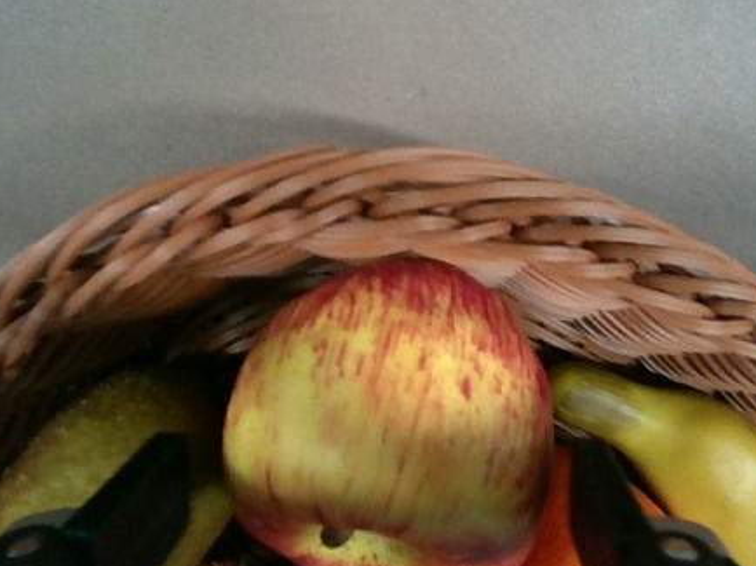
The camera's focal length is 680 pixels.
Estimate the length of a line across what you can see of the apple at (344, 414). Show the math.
Actual span ≈ 6.4 cm
Opposite edges: (233, 388), (551, 464)
Span in the image = √((551 - 233)² + (464 - 388)²) = 327 px
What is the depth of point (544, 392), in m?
0.135
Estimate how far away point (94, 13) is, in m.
0.174
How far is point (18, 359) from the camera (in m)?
0.131
